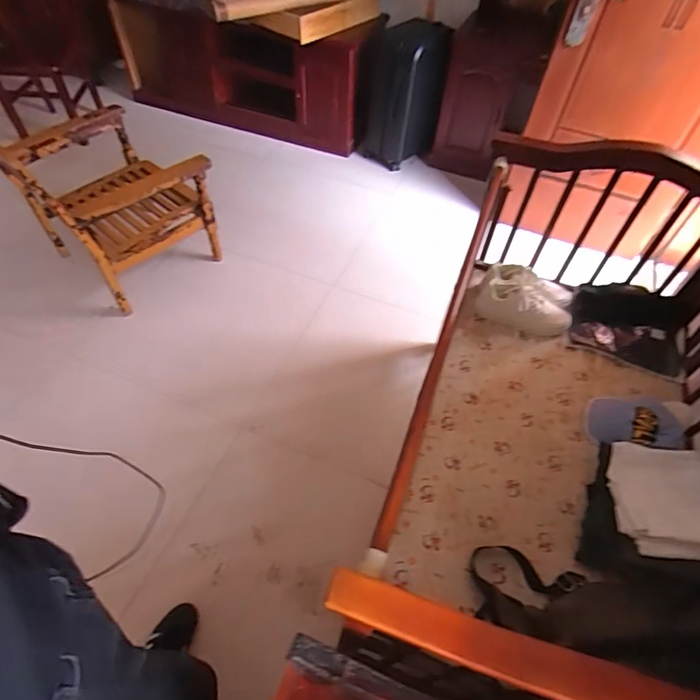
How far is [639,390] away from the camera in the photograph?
1.248m

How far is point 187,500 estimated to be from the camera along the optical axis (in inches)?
59.51

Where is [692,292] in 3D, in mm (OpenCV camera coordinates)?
(1000, -169, 1332)

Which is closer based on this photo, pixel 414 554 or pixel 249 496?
pixel 414 554

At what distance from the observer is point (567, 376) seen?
4.105ft

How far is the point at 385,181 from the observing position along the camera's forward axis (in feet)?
8.537

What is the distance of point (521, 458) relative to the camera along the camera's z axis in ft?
3.666

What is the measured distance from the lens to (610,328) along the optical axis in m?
1.353

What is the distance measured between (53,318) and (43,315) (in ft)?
0.212

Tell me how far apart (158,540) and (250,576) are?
30.8 cm

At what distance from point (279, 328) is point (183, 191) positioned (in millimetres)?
696

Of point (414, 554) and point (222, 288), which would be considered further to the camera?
point (222, 288)

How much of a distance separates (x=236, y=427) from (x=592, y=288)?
129.5 cm

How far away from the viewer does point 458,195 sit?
2497mm

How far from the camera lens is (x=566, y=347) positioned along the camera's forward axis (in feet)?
4.371

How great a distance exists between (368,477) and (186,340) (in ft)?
3.500

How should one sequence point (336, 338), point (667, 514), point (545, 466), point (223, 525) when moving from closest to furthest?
point (667, 514)
point (545, 466)
point (223, 525)
point (336, 338)

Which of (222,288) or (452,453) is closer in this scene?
(452,453)

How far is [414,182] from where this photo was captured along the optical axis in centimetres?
259.9

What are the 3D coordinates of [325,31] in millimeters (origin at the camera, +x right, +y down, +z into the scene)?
(-117, -1509, 2160)

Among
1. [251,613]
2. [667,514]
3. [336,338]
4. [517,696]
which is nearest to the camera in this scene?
[517,696]

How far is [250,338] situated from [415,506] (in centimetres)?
128.0

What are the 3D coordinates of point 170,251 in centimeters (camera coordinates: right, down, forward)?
(-84.9, -46.4, 215.9)
